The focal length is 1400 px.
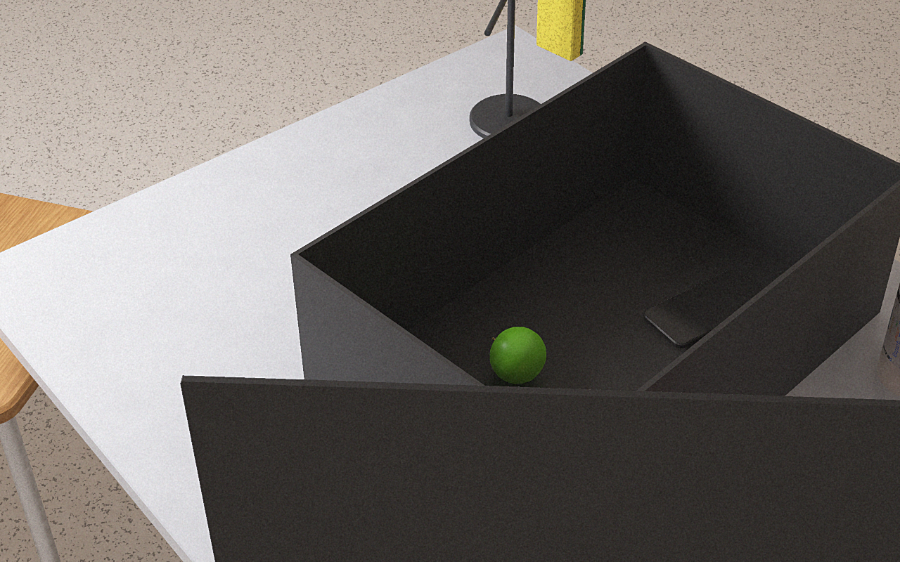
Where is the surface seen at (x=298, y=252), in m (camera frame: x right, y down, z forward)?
(-0.163, -0.031, 1.503)

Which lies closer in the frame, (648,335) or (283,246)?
(648,335)

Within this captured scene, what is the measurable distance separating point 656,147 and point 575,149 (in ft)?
0.47

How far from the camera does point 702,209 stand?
1.88 metres

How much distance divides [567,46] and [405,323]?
53.9 centimetres

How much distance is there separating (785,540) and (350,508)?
0.32 metres

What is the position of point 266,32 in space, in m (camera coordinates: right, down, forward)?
(-0.453, -0.612, 3.441)

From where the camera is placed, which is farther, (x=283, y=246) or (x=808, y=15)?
(x=808, y=15)

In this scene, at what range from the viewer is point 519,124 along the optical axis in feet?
5.54

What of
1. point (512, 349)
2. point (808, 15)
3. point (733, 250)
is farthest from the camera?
point (808, 15)

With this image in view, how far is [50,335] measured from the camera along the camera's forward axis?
172.9 centimetres

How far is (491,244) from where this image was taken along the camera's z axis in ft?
5.80

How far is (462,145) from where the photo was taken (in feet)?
6.63

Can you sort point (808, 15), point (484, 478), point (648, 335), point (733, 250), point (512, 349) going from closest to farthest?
1. point (484, 478)
2. point (512, 349)
3. point (648, 335)
4. point (733, 250)
5. point (808, 15)

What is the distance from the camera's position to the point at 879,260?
1653mm

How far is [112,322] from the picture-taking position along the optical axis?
5.724 ft

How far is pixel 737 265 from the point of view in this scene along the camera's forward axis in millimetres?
1811

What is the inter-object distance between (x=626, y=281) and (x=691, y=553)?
2.520 feet

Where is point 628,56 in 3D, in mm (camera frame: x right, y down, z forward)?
(230, -288, 1793)

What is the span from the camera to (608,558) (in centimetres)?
106.1

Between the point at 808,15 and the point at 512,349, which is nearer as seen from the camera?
the point at 512,349

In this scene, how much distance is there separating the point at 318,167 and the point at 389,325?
616mm

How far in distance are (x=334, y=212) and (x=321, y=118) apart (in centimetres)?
22.7
